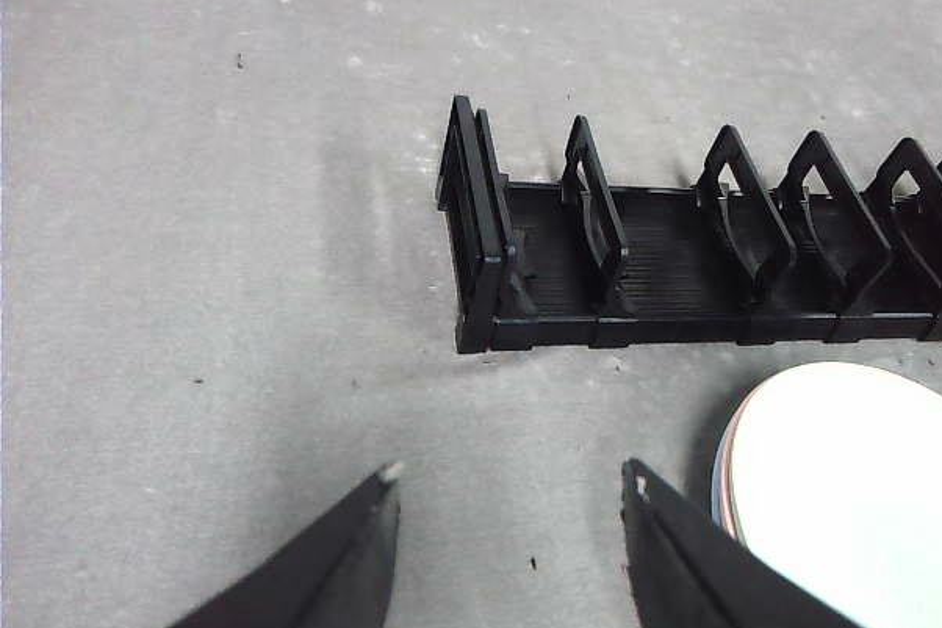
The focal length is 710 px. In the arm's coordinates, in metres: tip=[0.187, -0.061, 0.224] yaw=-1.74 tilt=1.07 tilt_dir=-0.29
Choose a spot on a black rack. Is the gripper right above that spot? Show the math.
Black rack: at (579, 259)
Going straight down, the gripper lands: below the picture
Gap right in the picture ≈ 0.078 m
Gap up in the picture ≈ 0.245 m
Picture right, in the arm's axes = (cos(yaw), sin(yaw)) = (cos(-1.74), sin(-1.74)) = (-0.168, -0.986)
Picture up, in the arm's axes = (-sin(yaw), cos(yaw)) = (0.986, -0.168)
Move = gap right × picture right + gap up × picture up = 0.078 × (-0.168, -0.986) + 0.245 × (0.986, -0.168) = (0.228, -0.118) m
Goal = tip + move = (0.187, -0.061) + (0.228, -0.118) = (0.415, -0.179) m
Distance to move = √(0.228² + (-0.118)²) = 0.257 m
Lined up (within 0.02 m)? 0.257 ≥ 0.02, so no
